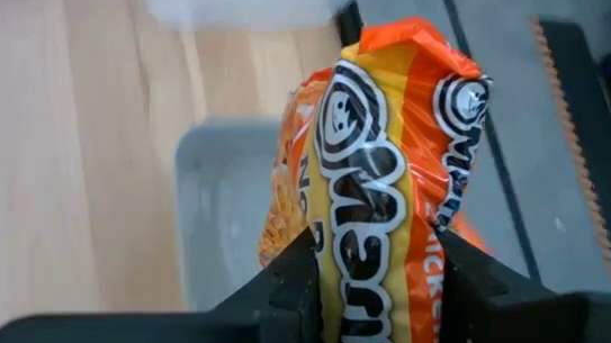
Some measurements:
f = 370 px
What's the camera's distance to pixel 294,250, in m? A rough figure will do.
approximately 0.08 metres
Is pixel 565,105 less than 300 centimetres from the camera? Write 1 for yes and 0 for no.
1
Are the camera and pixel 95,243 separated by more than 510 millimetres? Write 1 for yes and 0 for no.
0
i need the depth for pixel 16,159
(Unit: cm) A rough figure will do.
approximately 25 centimetres
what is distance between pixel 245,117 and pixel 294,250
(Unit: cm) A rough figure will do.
approximately 25 centimetres
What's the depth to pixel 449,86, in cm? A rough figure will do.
approximately 8 centimetres
